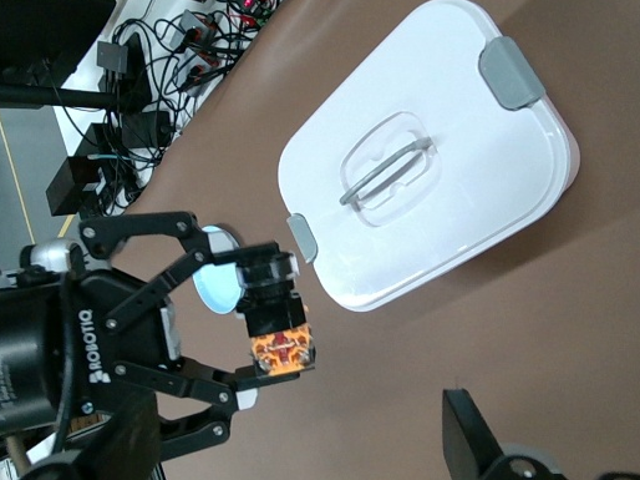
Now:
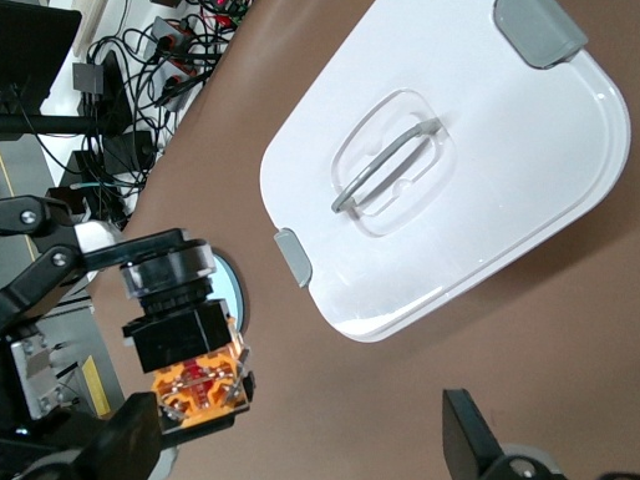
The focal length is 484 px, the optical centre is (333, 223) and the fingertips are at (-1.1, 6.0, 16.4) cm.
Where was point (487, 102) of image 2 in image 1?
[468, 130]
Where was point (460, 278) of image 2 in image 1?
[437, 264]
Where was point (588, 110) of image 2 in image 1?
[540, 144]
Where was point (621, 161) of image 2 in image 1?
[562, 183]
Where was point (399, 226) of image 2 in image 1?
[392, 219]
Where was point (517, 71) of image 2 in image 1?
[492, 109]
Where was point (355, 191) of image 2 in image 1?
[360, 189]
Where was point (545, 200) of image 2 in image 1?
[505, 208]
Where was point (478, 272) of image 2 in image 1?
[451, 260]
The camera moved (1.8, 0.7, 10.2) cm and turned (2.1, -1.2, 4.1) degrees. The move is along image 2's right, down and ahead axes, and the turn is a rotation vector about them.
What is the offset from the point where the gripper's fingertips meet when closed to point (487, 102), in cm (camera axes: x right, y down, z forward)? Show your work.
In image 1: (468, 130)
Lens distortion: small
With the camera's turn undone = (468, 130) rotated by (-2.1, 1.2, -4.1) degrees = (472, 138)
Parallax in y = 138 - 102 = 36 px
Pixels from centre = 138 - 223 = -85 px
Depth = (focal length * move down - pixels from centre * move ahead) / parallax = (484 * 0.7 - (-85) * 10.2) / 36 = (338.8 - (-867)) / 36 = 1205.8 / 36 = 33.5 cm
Right of the camera = (x - centre x) * depth / focal length = (487 - 333) * 33.5 / 484 = 10.7 cm
Down from the camera = (y - centre y) * depth / focal length = (102 - 223) * 33.5 / 484 = -8.4 cm
From the fingertips = (right, down, depth) - fingertips = (10.7, -8.4, 33.5) - (-1.1, 6.0, 16.4) = (11.8, -14.4, 17.1) cm
Between the fingers? no
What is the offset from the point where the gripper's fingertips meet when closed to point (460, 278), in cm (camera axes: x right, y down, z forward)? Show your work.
In image 1: (437, 264)
Lens distortion: small
With the camera's turn undone = (437, 264) rotated by (-2.1, 1.2, -4.1) degrees = (451, 274)
Parallax in x = 451 - 460 = -9 px, too small to triangulate
Depth ≈ 38.0 cm
Right of the camera = (x - centre x) * depth / focal length = (460 - 333) * 38.0 / 484 = 10.0 cm
Down from the camera = (y - centre y) * depth / focal length = (278 - 223) * 38.0 / 484 = 4.3 cm
From the fingertips = (right, down, depth) - fingertips = (10.0, 4.3, 38.0) - (-1.1, 6.0, 16.4) = (11.1, -1.7, 21.6) cm
Between the fingers? no
